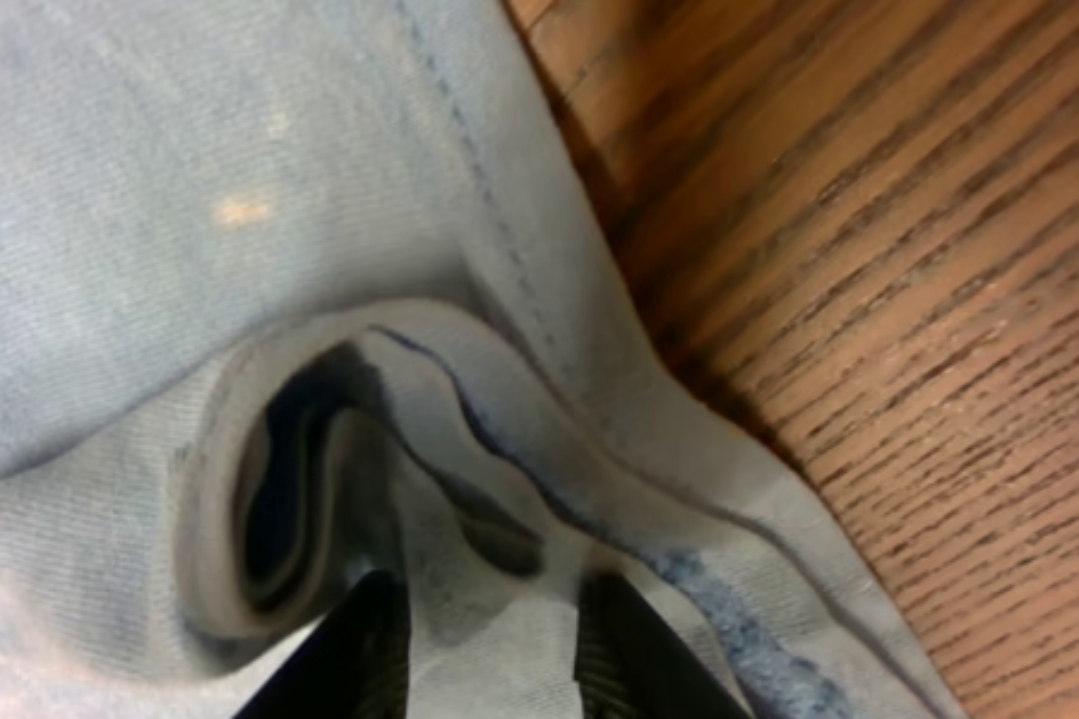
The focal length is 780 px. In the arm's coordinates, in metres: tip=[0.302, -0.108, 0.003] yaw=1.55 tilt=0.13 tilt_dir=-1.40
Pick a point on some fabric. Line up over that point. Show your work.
Fabric: at (191, 352)
Where the gripper would land: (493, 591)
Gap right in the picture ~ -0.040 m
Gap up in the picture ~ 0.027 m
Picture right, in the arm's axes = (cos(yaw), sin(yaw)) = (cos(1.55), sin(1.55)) = (0.021, 1.000)
Picture up, in the arm's axes = (-sin(yaw), cos(yaw)) = (-1.000, 0.021)
Move = gap right * picture right + gap up * picture up = -0.040 * (0.021, 1.000) + 0.027 * (-1.000, 0.021) = (-0.028, -0.039) m
Target = tip + move = (0.302, -0.108) + (-0.028, -0.039) = (0.274, -0.147) m
Distance to move = sqrt((-0.028)**2 + (-0.039)**2) = 0.048 m
Lined up already (within 0.02 m)? 0.048 >= 0.02, so no
